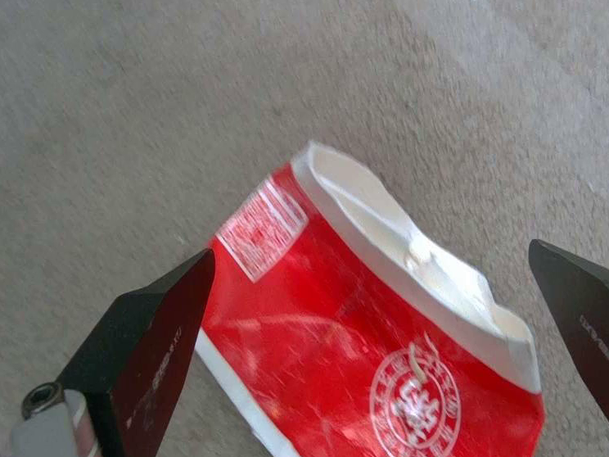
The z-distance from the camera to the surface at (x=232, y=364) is 17.8 cm.
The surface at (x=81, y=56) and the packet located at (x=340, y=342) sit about 20.9 cm from each other.
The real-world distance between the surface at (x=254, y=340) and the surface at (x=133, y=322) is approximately 9.3 cm.
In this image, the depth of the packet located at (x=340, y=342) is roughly 17.6 cm.
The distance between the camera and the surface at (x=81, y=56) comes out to 25.9 cm.
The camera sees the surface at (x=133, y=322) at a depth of 9.2 cm.
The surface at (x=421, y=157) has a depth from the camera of 22.1 cm.
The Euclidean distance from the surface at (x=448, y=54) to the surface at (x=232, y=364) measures 18.7 cm.
